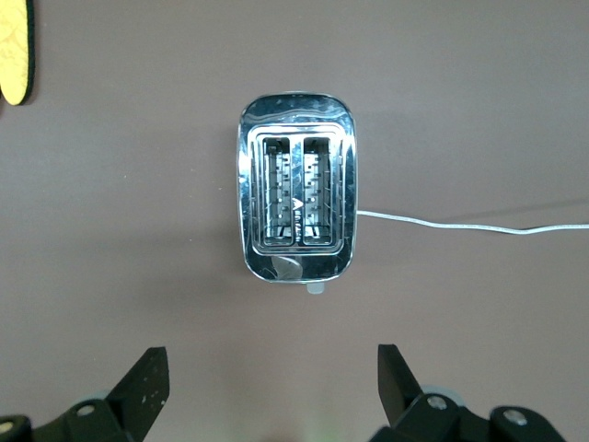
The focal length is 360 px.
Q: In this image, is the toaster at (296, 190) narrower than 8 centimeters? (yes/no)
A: No
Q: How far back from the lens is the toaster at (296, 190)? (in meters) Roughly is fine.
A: Somewhere near 0.46 meters.
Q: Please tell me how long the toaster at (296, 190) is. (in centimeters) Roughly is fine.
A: It measures roughly 25 centimeters.
